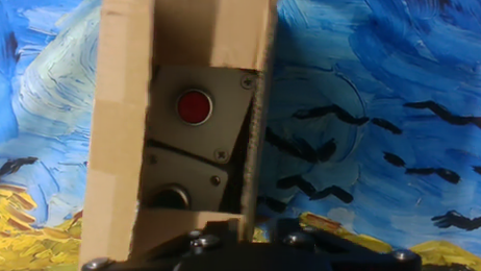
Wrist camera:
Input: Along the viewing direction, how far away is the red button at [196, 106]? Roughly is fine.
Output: 14 in
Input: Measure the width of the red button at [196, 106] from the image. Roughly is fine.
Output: 1 in
